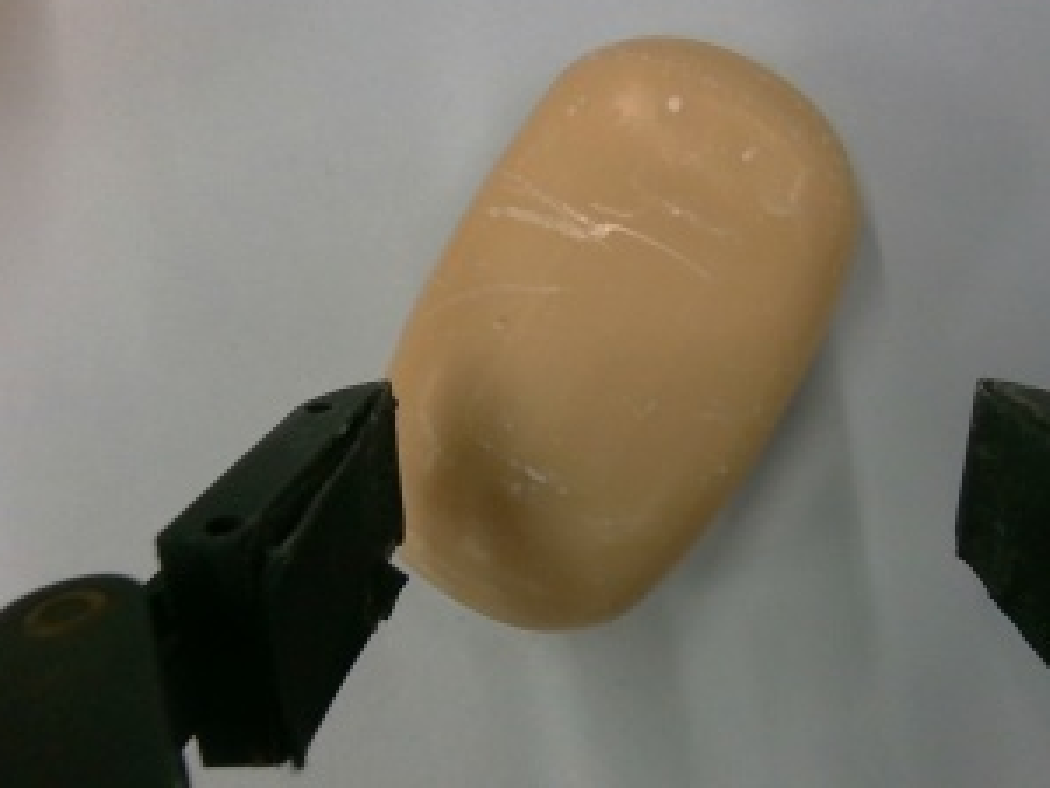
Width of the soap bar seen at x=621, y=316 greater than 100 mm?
no
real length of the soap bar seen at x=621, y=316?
95 mm
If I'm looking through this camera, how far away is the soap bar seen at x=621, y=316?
115 mm
